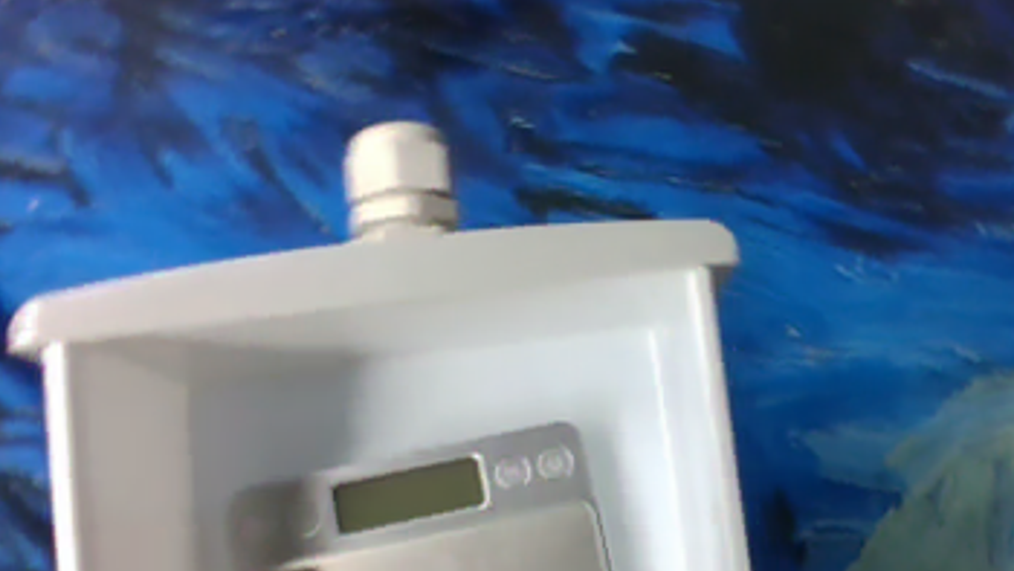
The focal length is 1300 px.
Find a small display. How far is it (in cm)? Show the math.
Position in the image: (421, 494)
Edge pixels: (334, 511), (481, 480)
Size in pixels = sqrt((481 - 334)**2 + (511 - 480)**2) = 150 px
Real size ~ 4.2 cm
Distance = focal length * real size / size in pixels = 1300 * 4.2 / 150 = 36.4 cm
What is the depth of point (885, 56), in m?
0.511
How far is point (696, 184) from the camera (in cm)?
50.2
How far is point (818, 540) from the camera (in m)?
0.488
